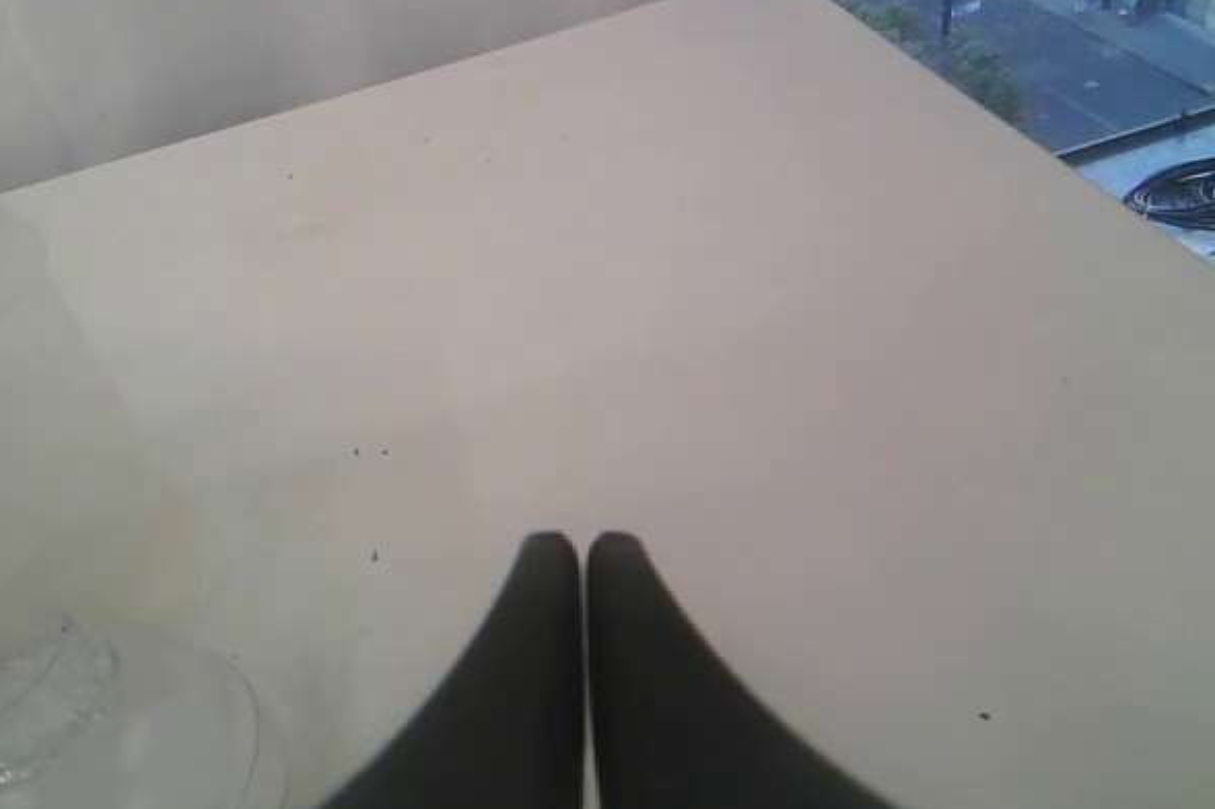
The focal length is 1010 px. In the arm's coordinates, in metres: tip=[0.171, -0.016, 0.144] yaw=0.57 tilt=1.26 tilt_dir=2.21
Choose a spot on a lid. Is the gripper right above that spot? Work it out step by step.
Lid: at (58, 735)
Where the gripper would land: below the picture
Offset right in the picture ≈ -0.152 m
Offset up in the picture ≈ 0.075 m
Picture right, in the arm's axes = (cos(yaw), sin(yaw)) = (cos(0.57), sin(0.57)) = (0.842, 0.540)
Picture up, in the arm's axes = (-sin(yaw), cos(yaw)) = (-0.540, 0.842)
Move = offset right × picture right + offset up × picture up = -0.152 × (0.842, 0.540) + 0.075 × (-0.540, 0.842) = (-0.168, -0.019) m
New position = tip + move = (0.171, -0.016) + (-0.168, -0.019) = (0.003, -0.035) m
Distance to move = √((-0.168)² + (-0.019)²) = 0.169 m
Lined up (within 0.02 m)? 0.169 ≥ 0.02, so no
